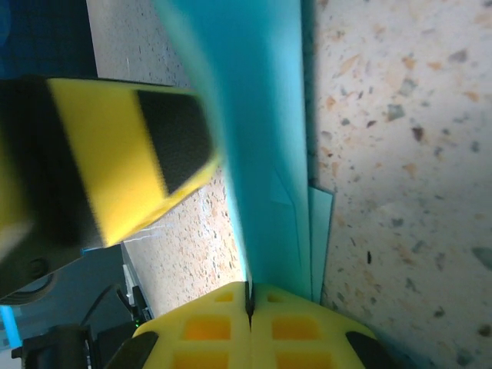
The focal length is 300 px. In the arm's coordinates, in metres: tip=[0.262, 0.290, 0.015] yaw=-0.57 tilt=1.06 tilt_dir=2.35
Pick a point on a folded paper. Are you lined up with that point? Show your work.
Folded paper: pixel (262, 139)
Going straight down, the gripper lands at: (278, 289)
Offset right in the image ≈ -0.001 m
Offset up in the image ≈ 0.049 m
Image right, in the arm's axes = (cos(yaw), sin(yaw)) = (cos(-0.57), sin(-0.57)) = (0.842, -0.540)
Image up, in the arm's axes = (-sin(yaw), cos(yaw)) = (0.540, 0.842)
Move = offset right * image right + offset up * image up = -0.001 * (0.842, -0.540) + 0.049 * (0.540, 0.842) = (0.026, 0.042) m
Goal = tip + move = (0.262, 0.290) + (0.026, 0.042) = (0.288, 0.332) m
Length of the move = sqrt(0.026^2 + 0.042^2) = 0.049 m
Lined up (within 0.02 m)? 0.049 >= 0.02, so no
